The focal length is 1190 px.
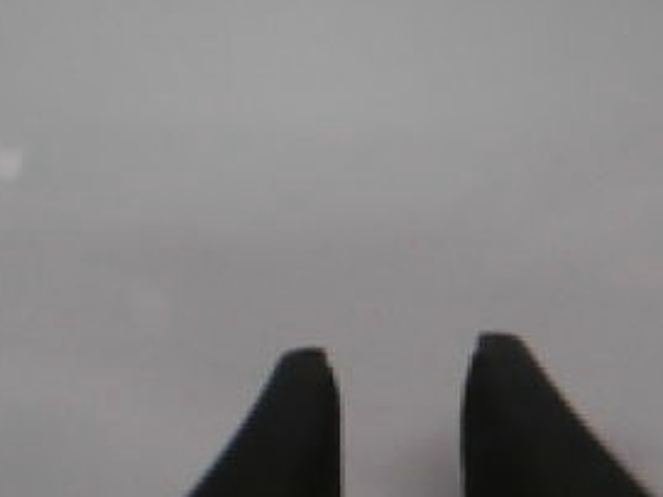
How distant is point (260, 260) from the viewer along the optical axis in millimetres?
204

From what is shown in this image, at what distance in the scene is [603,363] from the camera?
186 mm

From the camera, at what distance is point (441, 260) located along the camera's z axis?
7.57 inches

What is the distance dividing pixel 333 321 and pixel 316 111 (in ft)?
0.115

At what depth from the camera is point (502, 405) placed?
10.0 centimetres

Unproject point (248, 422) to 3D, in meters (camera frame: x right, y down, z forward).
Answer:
(-0.007, 0.014, 0.100)

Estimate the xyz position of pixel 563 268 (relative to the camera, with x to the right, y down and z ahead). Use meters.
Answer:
(0.036, 0.003, 0.185)

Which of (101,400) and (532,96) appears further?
(101,400)

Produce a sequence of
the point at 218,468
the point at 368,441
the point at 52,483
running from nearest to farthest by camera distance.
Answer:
the point at 218,468 → the point at 368,441 → the point at 52,483

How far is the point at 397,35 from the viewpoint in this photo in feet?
0.614

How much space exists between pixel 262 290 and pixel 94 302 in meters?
0.033

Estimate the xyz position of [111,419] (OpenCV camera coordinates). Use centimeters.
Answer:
(-3.9, 3.0, 22.0)

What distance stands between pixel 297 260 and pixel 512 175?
0.040m

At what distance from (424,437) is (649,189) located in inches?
2.17

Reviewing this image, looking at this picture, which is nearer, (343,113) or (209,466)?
(343,113)

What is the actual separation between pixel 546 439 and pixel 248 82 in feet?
0.381

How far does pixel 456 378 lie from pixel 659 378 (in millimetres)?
32

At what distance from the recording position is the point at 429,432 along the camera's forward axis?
19.9 cm

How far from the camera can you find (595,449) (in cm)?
9.4

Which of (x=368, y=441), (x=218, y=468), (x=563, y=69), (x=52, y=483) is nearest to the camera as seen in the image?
(x=218, y=468)

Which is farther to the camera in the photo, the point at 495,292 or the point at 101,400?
the point at 101,400

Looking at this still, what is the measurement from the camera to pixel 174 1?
0.656ft

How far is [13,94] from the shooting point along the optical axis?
215mm
